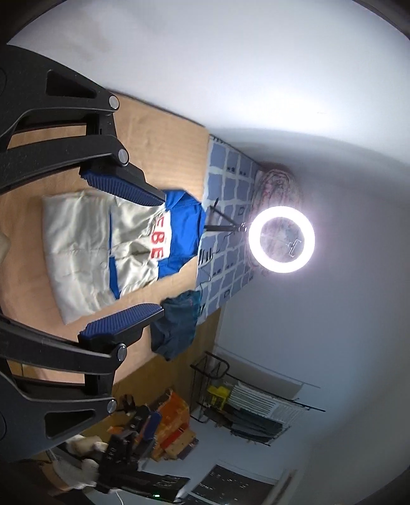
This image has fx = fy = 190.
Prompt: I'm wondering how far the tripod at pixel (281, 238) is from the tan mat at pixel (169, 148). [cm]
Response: About 51.4 cm, straight-line.

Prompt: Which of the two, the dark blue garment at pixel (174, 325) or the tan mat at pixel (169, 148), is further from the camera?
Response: That's the dark blue garment.

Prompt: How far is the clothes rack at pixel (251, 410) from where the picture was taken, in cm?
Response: 185.8 cm.

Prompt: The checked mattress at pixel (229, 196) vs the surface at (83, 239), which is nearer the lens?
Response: Going with the surface at (83, 239).

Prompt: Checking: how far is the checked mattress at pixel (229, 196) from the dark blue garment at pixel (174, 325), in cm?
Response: Around 69.1 cm, point to point.

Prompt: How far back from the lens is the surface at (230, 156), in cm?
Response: The surface at (230, 156) sits about 89.5 cm away.

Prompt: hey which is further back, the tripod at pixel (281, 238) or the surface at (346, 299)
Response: Looks like the surface at (346, 299).

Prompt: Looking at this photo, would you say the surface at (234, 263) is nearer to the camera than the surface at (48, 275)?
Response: No.

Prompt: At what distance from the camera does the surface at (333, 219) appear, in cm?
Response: I'd estimate 134.1 cm.

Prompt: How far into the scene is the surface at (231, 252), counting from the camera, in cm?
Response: Maybe 124.1 cm.

